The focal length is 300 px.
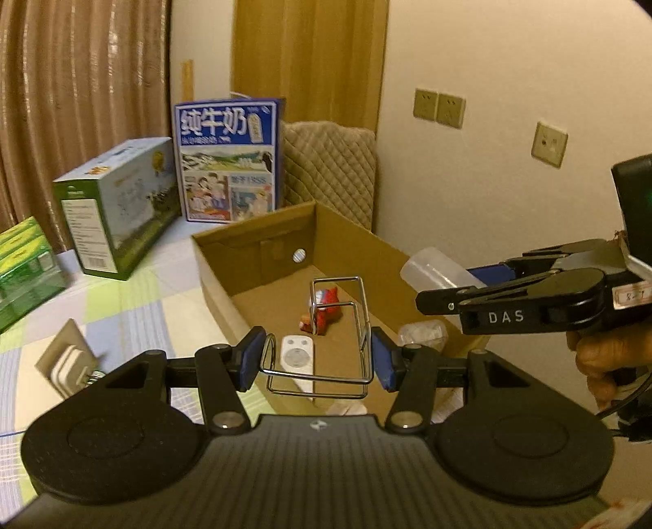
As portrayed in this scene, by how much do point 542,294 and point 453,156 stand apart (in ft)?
2.475

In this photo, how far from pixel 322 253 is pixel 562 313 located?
43.0 centimetres

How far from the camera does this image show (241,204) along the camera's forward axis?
642 mm

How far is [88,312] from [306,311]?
1.245 feet

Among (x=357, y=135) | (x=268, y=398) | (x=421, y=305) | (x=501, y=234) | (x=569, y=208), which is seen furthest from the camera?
(x=357, y=135)

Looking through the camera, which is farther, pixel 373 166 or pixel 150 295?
pixel 373 166

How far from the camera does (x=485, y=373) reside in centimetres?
7.5

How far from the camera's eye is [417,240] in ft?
3.130

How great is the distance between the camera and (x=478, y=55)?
1.872ft

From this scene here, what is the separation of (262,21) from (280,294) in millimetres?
621

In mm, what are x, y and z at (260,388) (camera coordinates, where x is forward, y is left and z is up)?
(332, 68, -153)

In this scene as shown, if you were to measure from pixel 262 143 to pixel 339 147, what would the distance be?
0.309 m

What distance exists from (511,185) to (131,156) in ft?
2.798

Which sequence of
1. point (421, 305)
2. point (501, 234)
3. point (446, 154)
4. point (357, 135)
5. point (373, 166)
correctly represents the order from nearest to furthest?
point (421, 305) → point (501, 234) → point (446, 154) → point (357, 135) → point (373, 166)

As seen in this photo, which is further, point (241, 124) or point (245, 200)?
point (245, 200)

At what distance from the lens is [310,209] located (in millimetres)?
482

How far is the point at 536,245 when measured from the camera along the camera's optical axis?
62.5 centimetres

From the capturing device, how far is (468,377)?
0.080 metres

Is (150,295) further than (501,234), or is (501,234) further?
(501,234)

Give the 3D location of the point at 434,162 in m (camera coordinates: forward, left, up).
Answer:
(0.813, -0.341, 0.280)

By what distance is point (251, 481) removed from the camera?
0.139 ft

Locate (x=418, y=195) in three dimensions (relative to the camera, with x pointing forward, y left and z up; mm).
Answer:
(900, -314, 199)

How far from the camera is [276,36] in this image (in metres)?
0.586
